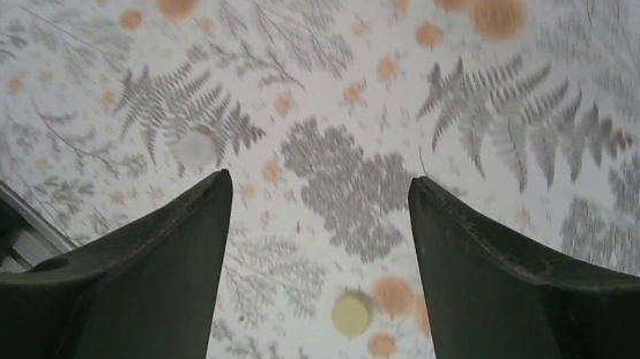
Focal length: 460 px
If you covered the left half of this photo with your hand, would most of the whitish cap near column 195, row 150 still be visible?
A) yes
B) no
B) no

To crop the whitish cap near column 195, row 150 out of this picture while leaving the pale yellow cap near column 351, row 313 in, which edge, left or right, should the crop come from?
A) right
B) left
B) left

